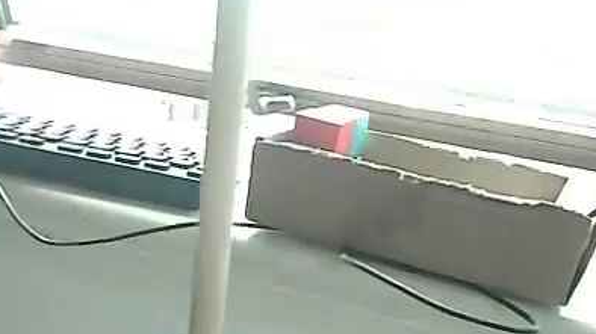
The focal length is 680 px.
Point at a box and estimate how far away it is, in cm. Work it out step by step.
Location: (410, 209)
Endpoints: (253, 161), (591, 250)
Apparent size = sqrt((591 - 253)^2 + (250 - 161)^2) = 350 px
Real size ≈ 18.0 cm
Distance = focal length * real size / apparent size = 680 * 18.0 / 350 = 35.0 cm
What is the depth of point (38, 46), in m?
0.87
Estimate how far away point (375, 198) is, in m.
0.37
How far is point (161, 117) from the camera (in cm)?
85.1
